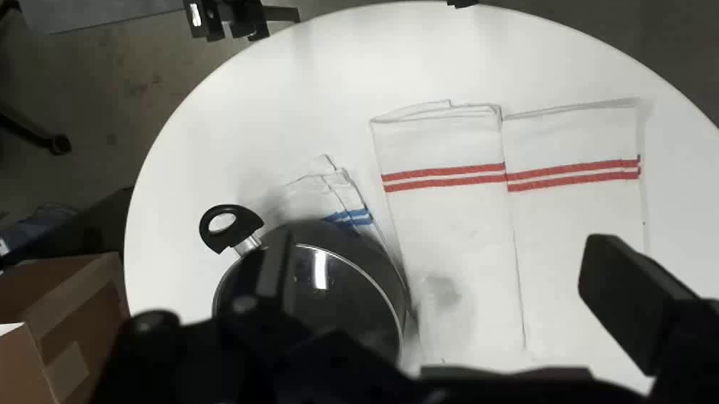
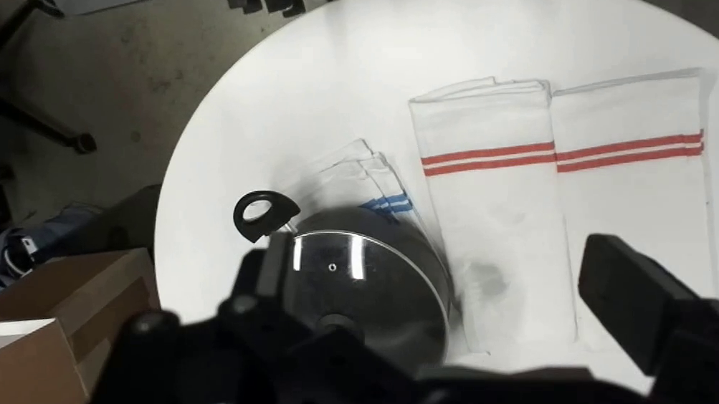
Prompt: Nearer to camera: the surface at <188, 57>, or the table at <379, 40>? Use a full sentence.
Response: Out of the surface at <188, 57> and the table at <379, 40>, closest to the camera is the table at <379, 40>.

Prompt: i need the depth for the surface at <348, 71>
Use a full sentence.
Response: Measured from the camera, the surface at <348, 71> is 63.5cm away.

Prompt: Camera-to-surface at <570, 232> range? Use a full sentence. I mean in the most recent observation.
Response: Judging by eye, the surface at <570, 232> is 63.7cm from the camera.

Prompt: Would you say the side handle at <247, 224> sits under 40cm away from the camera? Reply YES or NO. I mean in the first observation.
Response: NO.

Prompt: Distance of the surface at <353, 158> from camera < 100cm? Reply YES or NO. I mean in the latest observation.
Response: YES.

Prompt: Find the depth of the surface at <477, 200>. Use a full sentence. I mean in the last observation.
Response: The camera's distance to the surface at <477, 200> comes out to 65.0cm.

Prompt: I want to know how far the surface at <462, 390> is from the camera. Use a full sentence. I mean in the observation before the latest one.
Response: The depth of the surface at <462, 390> is 9.4cm.

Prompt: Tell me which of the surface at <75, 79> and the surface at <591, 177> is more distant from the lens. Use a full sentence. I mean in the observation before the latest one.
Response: Of the surface at <75, 79> and the surface at <591, 177>, the more remote from the camera is the surface at <75, 79>.

